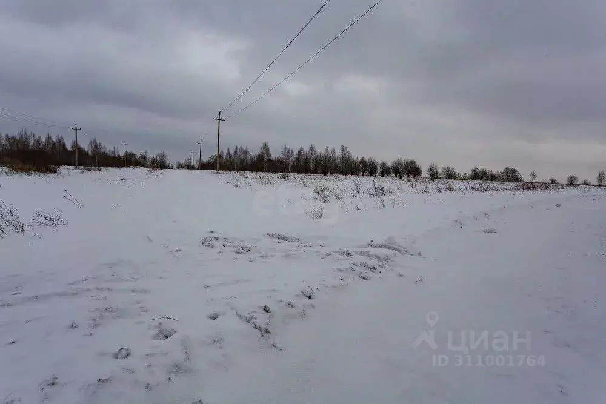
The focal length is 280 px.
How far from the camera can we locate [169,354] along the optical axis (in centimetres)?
236

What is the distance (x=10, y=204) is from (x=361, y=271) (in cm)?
1038

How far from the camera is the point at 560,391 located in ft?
7.80

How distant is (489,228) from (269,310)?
7.15m

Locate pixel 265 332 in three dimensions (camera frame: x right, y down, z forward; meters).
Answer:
(-0.38, 1.31, 2.85)

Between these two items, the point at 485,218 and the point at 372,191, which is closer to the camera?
the point at 485,218

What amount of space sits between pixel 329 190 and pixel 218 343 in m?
11.0

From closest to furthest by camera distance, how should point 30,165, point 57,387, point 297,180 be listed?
point 57,387 < point 297,180 < point 30,165

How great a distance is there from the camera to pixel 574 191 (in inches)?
1417

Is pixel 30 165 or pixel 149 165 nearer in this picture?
pixel 30 165

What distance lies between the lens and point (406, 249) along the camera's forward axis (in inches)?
221

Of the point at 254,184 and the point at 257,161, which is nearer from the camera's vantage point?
the point at 254,184

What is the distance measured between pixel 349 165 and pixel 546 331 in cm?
7013

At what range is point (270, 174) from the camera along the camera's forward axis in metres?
25.1

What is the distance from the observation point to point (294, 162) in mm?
72875

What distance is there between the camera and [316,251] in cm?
529

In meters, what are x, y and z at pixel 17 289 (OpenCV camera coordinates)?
(-3.20, 0.98, 3.17)

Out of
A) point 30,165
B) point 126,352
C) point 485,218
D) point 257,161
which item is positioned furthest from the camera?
point 257,161

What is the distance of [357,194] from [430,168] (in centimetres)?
6762

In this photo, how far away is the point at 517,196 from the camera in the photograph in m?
17.9

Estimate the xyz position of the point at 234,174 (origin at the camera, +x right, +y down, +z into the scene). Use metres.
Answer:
(-5.88, -2.33, 24.20)

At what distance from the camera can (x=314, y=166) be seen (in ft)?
227

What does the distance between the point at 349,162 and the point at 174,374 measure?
239 feet
